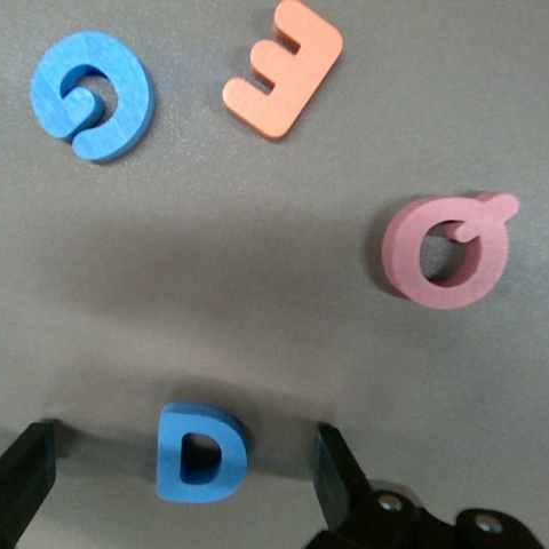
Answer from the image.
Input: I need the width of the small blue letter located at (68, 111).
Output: approximately 3.3 cm
